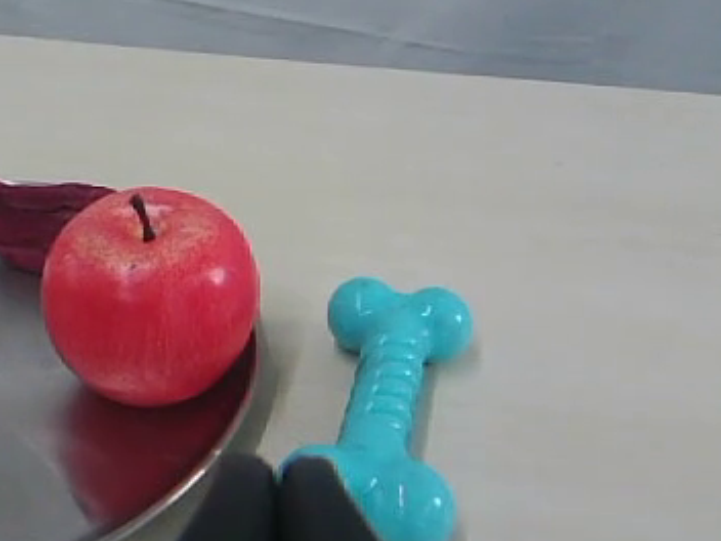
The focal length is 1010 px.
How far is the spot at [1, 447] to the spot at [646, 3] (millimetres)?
752 mm.
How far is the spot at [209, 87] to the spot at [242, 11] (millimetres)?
353 mm.
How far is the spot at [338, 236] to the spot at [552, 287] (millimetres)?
104 mm.
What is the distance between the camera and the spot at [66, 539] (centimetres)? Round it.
33 cm.
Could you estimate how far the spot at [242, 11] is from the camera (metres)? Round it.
0.97 m.
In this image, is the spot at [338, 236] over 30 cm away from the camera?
Yes.
